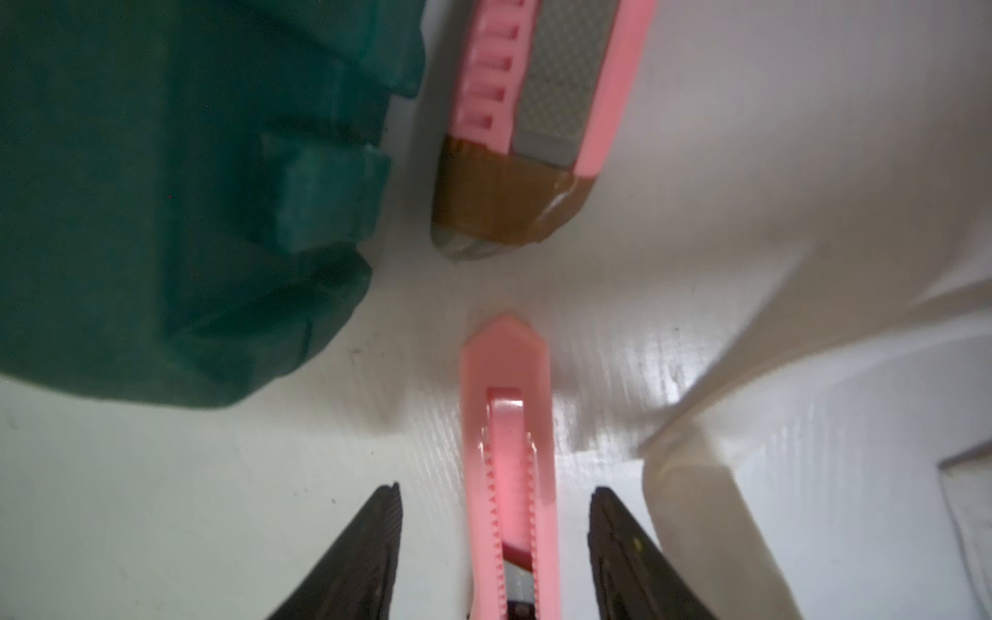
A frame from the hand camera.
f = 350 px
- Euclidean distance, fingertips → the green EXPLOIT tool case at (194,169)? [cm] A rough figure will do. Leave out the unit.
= 9
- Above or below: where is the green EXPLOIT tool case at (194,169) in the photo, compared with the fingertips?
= above
